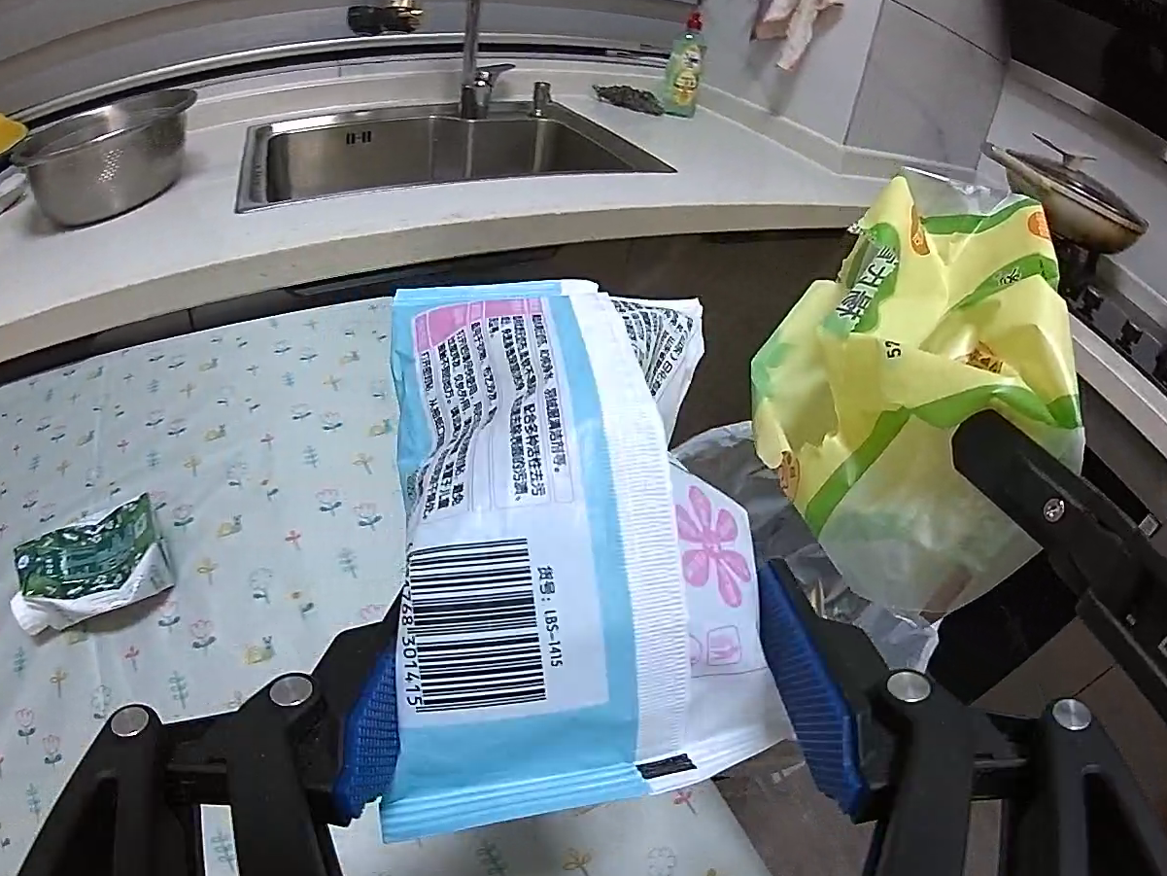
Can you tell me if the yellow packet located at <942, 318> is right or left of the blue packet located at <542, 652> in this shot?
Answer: right
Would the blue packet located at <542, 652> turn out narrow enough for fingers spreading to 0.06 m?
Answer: yes
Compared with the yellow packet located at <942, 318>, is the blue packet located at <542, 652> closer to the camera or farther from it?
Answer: closer
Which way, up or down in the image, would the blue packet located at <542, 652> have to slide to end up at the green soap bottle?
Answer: up
